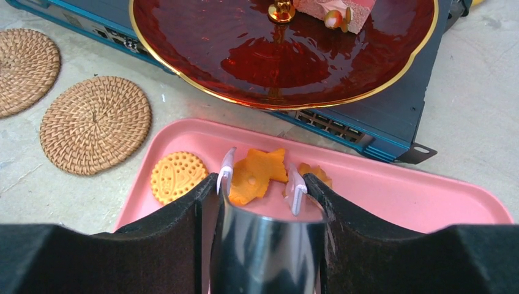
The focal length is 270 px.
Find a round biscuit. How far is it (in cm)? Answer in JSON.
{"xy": [177, 176], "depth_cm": 21.9}
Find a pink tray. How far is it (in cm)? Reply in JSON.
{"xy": [429, 196], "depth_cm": 22.5}
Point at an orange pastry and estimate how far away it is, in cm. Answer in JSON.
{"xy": [256, 174], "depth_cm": 21.6}
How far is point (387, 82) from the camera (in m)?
0.17
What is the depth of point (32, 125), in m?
0.25
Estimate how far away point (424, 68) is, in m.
0.23
